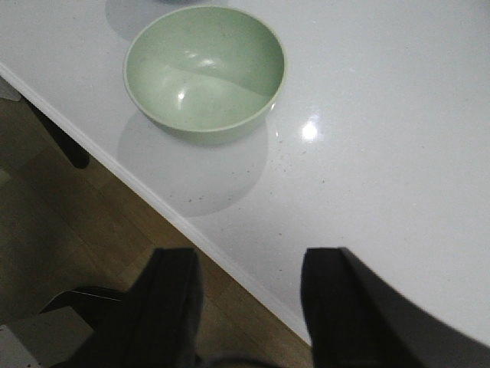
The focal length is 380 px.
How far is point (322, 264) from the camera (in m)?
0.10
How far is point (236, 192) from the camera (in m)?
0.33
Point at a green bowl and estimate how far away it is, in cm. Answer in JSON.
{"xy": [205, 70], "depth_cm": 36.8}
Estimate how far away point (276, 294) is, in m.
0.29
